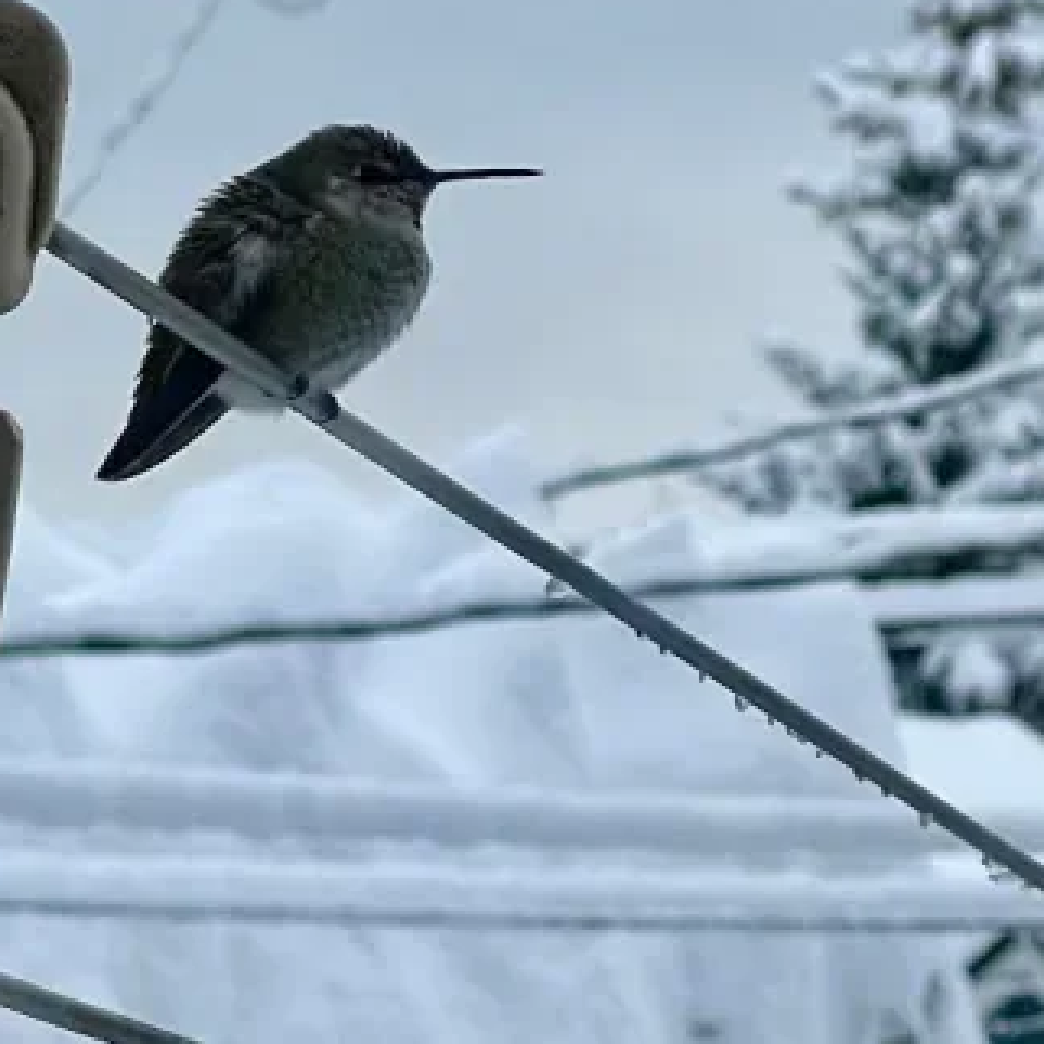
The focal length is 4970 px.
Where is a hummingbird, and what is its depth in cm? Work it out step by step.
Pixel: (287, 281)
Endpoints: (95, 476), (417, 154)
Apparent size = sqrt((417 - 95)^2 + (476 - 154)^2) = 455 px
Real size ≈ 7.5 cm
Distance from the camera = focal length * real size / apparent size = 4970 * 7.5 / 455 = 81.9 cm
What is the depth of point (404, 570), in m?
0.999
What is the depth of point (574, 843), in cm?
92.1
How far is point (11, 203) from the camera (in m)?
0.545
